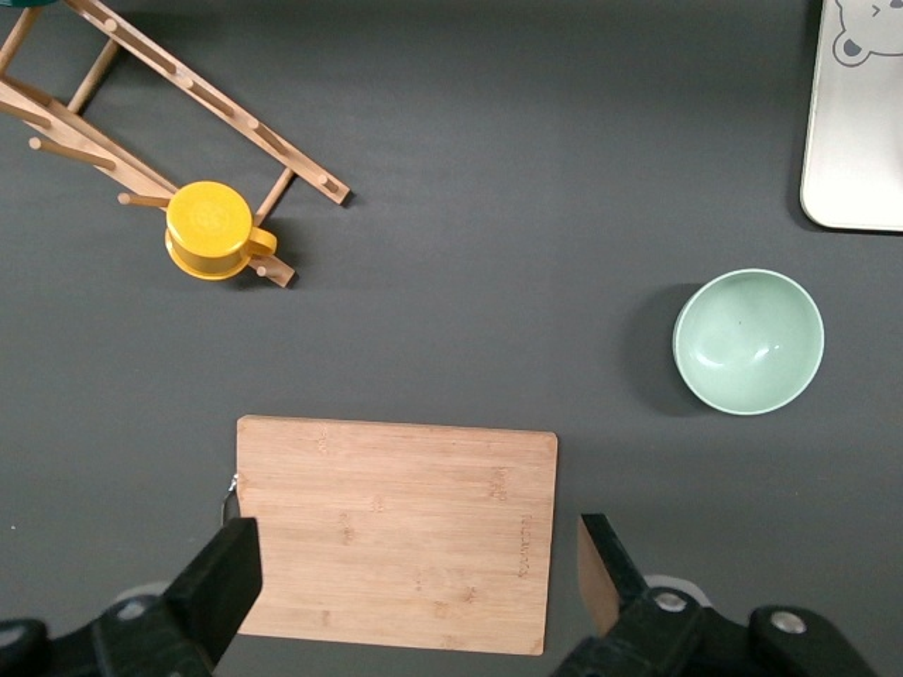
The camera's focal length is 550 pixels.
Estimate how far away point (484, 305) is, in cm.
55.7
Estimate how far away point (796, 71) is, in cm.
52.8
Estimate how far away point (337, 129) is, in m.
0.548
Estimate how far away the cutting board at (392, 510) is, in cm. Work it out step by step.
True size ≈ 23.7 cm
Edge pixels: (385, 643), (398, 425)
Size in pixels = √((398 - 385)² + (643 - 425)²) = 218 px
Depth = focal length · true size / size in pixels = 550 · 23.7 / 218 = 59.8 cm
